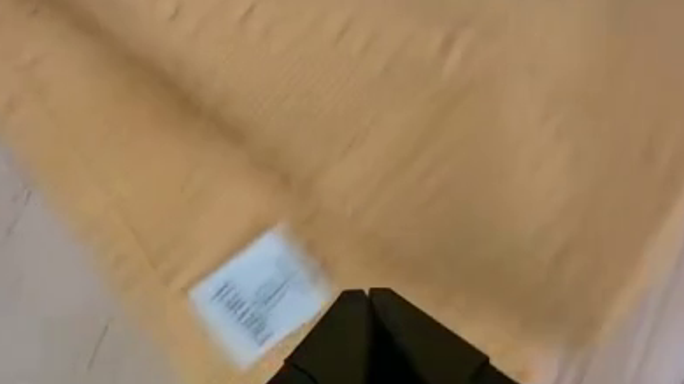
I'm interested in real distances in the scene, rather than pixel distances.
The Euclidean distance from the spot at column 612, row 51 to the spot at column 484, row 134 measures 2.1 inches.
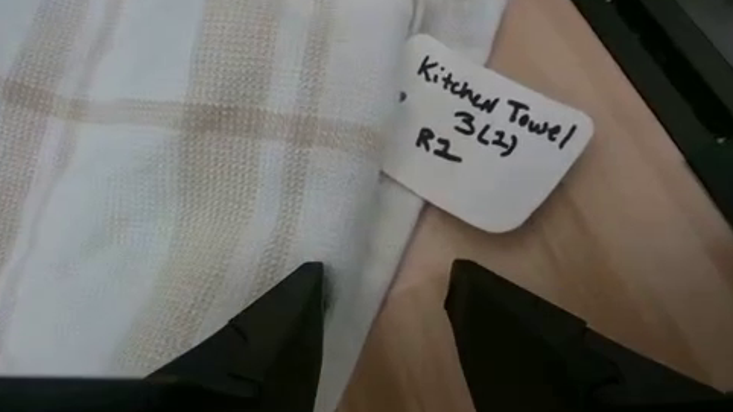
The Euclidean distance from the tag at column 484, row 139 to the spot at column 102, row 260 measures 3.7 inches.
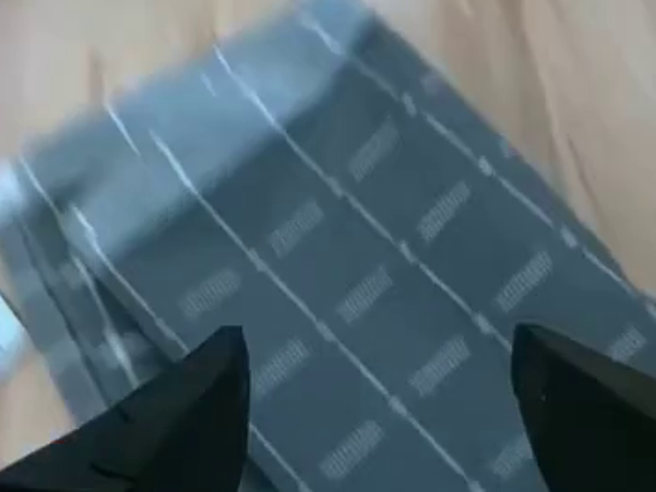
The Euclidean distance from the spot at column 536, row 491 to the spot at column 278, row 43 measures 6.2 inches.
